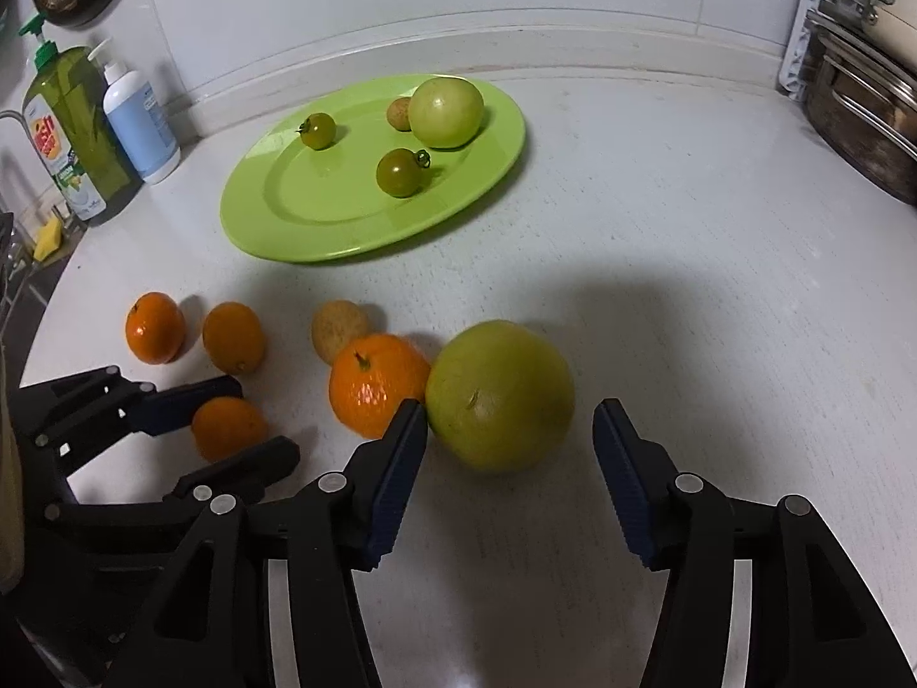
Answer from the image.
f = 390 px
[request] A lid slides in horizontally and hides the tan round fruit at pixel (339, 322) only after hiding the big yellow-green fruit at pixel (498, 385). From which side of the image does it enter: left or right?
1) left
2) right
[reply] 2)
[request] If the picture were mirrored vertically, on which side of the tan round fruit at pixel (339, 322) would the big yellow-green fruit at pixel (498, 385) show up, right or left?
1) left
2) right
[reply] 2)
